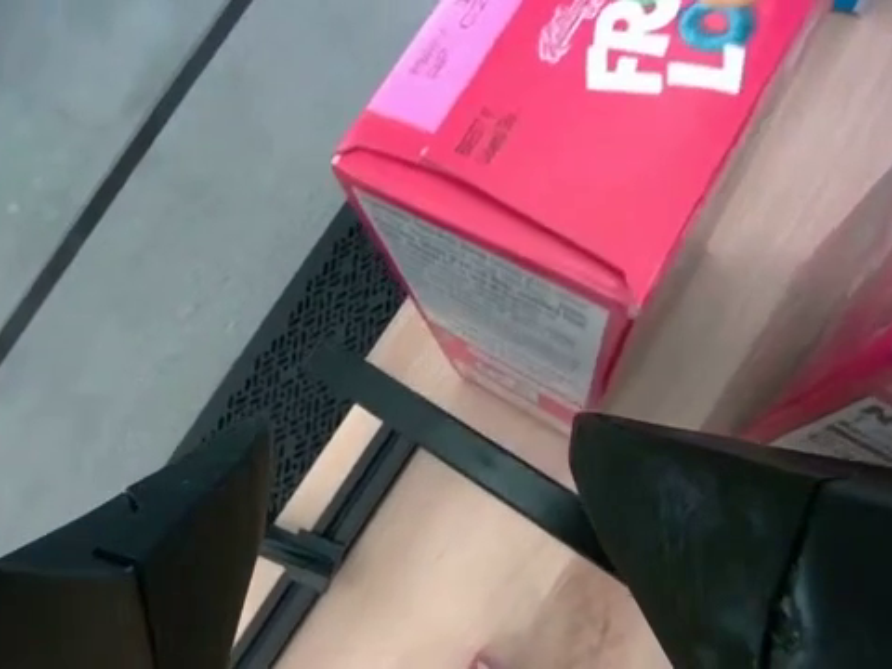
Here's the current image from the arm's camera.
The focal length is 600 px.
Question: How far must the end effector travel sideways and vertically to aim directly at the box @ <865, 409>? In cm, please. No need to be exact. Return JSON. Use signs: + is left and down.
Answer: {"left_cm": -5, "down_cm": -2}

